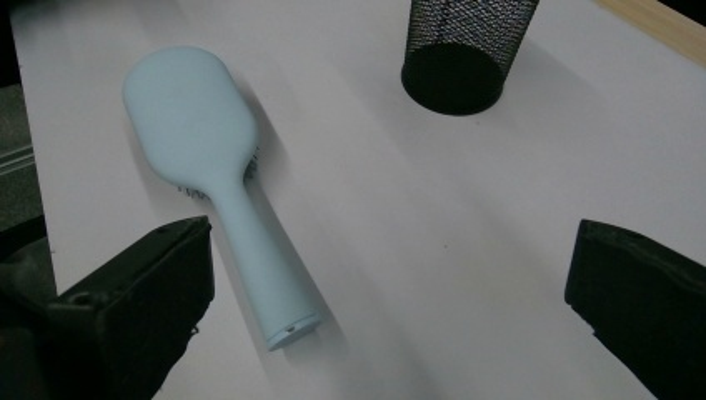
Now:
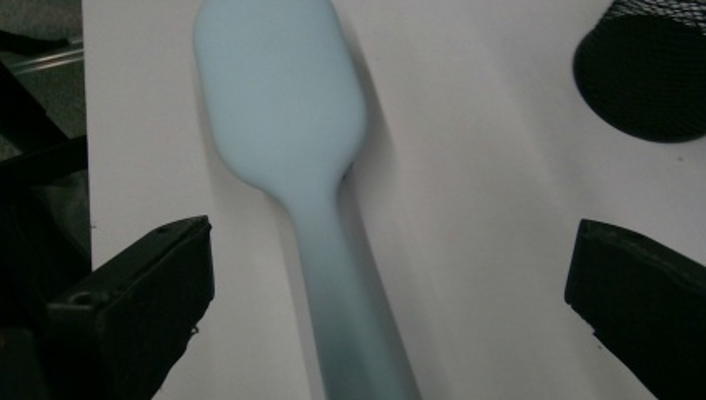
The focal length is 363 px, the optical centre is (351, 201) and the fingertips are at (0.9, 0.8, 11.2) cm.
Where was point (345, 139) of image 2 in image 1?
[243, 141]
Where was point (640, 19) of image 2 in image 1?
[430, 47]
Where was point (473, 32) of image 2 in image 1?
[332, 70]
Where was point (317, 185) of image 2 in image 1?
[228, 174]
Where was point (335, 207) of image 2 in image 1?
[244, 188]
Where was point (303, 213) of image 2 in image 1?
[220, 194]
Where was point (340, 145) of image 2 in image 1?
[240, 146]
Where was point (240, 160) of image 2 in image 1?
[169, 167]
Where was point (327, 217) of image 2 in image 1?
[238, 194]
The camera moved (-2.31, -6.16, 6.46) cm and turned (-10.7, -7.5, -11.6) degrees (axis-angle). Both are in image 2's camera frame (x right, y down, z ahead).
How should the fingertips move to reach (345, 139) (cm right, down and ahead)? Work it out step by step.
Same point in image 1: (243, 141)
Lens distortion: small
Corrected for the turn = (243, 141) rotated by (10.7, 7.5, 11.6) degrees = (310, 55)
Shift in y = 55 - 139 = -84 px
Pixels from centre = 55 - 201 = -146 px
Depth = (focal length * move down - pixels from centre * move ahead) / shift = (363 * (-6.16) - (-146) * 6.46) / (-84) = (-2236.08 - (-943.16)) / (-84) = -1292.92 / (-84) = 15.4 cm
Right of the camera = (x - centre x) * depth / focal length = (345 - 351) * 15.4 / 363 = -0.3 cm
Down from the camera = (y - centre y) * depth / focal length = (139 - 201) * 15.4 / 363 = -2.6 cm
From the fingertips = (right, down, depth) - fingertips = (-0.3, -2.6, 15.4) - (0.9, 0.8, 11.2) = (-1.2, -3.4, 4.2) cm
Between the fingers? no
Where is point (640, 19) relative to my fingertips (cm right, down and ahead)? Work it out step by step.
Same point in image 1: (430, 47)
Lens distortion: small
Corrected for the turn = (430, 47) rotated by (10.7, 7.5, 11.6) degrees = (535, -22)
Shift in x = 535 - 640 = -105 px
Pixels from centre = 535 - 351 = 184 px
Depth = (focal length * move right - pixels from centre * move ahead) / shift = (363 * (-2.31) - 184 * 6.46) / (-105) = (-838.53 - 1188.64) / (-105) = -2027.17 / (-105) = 19.3 cm
Right of the camera ~ 15.5 cm
Down from the camera ~ -9.8 cm
From the fingertips = (right, down, depth) - fingertips = (15.5, -9.8, 19.3) - (0.9, 0.8, 11.2) = (14.6, -10.6, 8.1) cm
Between the fingers? no
